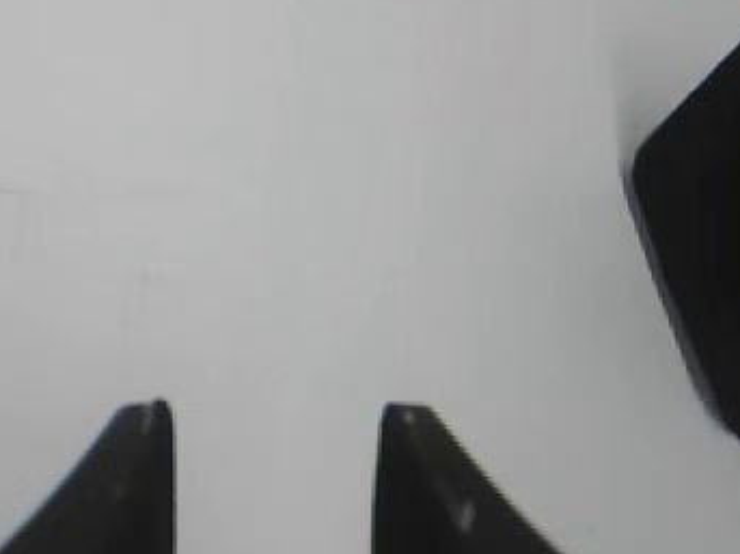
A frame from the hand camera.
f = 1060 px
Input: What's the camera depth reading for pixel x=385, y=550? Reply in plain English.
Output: In camera coordinates, pixel x=385, y=550 has a depth of 112 mm.
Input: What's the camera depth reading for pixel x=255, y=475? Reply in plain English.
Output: In camera coordinates, pixel x=255, y=475 has a depth of 356 mm.
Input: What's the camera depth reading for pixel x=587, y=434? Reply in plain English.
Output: In camera coordinates, pixel x=587, y=434 has a depth of 409 mm.
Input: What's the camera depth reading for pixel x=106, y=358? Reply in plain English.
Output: In camera coordinates, pixel x=106, y=358 has a depth of 363 mm.
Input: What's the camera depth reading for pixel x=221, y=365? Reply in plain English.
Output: In camera coordinates, pixel x=221, y=365 has a depth of 376 mm.
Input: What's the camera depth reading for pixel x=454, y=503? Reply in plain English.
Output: In camera coordinates, pixel x=454, y=503 has a depth of 97 mm.
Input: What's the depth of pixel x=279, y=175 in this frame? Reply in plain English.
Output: The camera depth at pixel x=279, y=175 is 442 mm.
